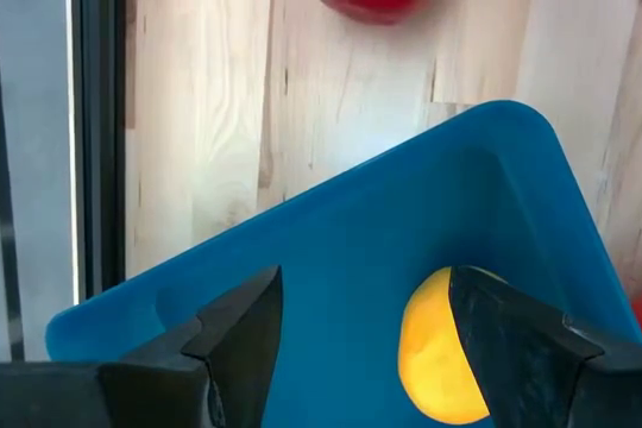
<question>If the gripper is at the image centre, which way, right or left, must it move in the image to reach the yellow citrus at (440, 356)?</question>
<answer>right</answer>
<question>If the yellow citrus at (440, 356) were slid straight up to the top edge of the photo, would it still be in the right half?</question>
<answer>yes</answer>
